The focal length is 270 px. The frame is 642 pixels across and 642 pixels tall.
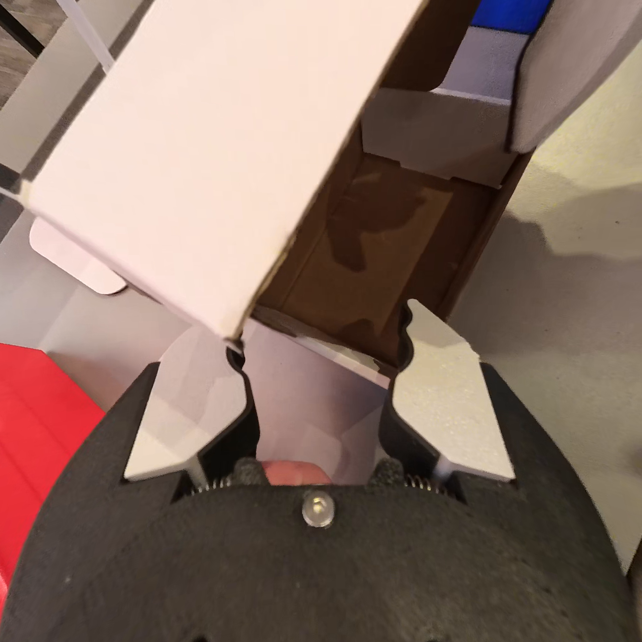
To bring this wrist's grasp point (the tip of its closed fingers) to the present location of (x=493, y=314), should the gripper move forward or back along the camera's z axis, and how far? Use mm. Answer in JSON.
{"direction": "forward", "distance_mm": 22}

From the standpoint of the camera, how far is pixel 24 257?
289 mm

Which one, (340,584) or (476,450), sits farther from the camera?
(476,450)

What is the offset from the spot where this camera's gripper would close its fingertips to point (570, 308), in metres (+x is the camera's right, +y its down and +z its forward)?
(0.144, 0.003, 0.013)

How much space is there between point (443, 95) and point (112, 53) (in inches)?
17.04

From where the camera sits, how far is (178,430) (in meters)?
0.07

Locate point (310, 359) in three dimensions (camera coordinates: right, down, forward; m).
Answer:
(-0.007, 0.027, 0.187)

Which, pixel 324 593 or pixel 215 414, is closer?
pixel 324 593

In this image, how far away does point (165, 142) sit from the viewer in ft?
0.17

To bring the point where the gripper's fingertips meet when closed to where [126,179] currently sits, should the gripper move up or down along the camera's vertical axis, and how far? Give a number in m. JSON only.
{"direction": "up", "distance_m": 0.017}

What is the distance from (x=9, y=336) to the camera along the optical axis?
267 millimetres

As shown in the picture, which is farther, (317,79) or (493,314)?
(493,314)

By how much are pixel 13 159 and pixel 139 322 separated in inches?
12.86

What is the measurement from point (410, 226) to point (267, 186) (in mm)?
161

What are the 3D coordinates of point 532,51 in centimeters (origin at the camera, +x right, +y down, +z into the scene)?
(5.6, -7.1, 7.1)

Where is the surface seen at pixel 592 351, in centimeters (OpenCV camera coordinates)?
(14.9, 1.7, 14.8)

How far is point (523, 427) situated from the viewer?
6.7cm

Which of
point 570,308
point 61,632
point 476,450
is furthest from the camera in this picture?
point 570,308

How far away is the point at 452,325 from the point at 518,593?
0.14m

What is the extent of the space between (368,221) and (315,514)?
18.6cm

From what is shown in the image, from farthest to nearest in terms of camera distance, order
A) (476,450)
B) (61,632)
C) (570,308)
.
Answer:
(570,308), (476,450), (61,632)

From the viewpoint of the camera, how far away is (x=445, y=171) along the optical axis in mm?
184

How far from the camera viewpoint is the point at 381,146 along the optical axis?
193mm

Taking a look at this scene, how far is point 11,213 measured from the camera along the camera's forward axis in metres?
0.31

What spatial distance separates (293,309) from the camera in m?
0.20

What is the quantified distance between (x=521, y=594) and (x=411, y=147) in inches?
8.47

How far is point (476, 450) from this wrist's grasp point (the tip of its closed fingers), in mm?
97
